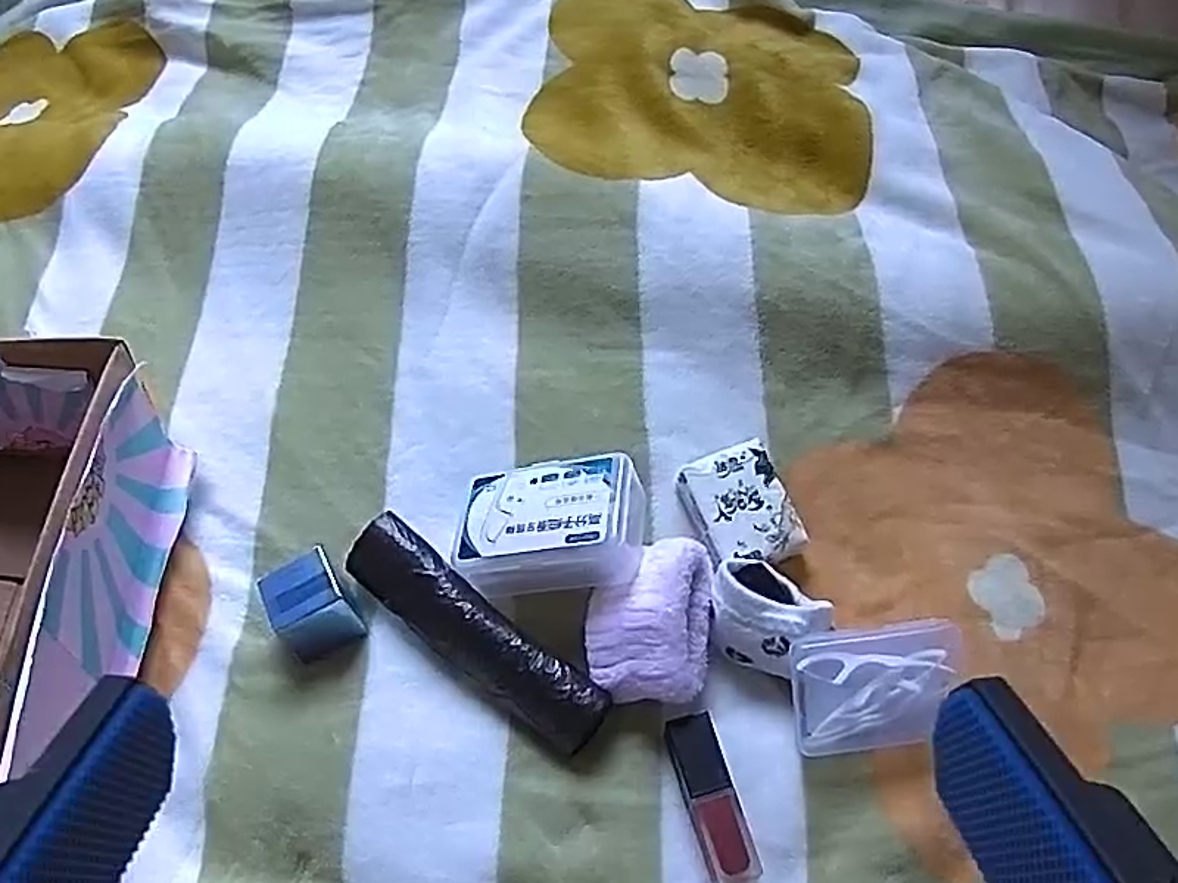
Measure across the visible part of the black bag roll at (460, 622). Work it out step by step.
Physical size ≈ 13.5 cm
Endpoints: (359, 537), (590, 733)
Apparent size = √((590 − 359)² + (733 − 537)²) = 303 px
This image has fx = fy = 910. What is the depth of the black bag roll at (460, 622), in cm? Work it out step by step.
Depth = focal length × physical size / apparent size = 910 × 13.5 / 303 = 40.5 cm
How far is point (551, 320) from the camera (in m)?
0.503
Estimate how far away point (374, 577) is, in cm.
39.9
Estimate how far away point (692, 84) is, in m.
0.568
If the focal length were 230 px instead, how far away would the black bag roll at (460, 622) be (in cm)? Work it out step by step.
Depth = focal length × physical size / apparent size = 230 × 13.5 / 303 = 10.2 cm
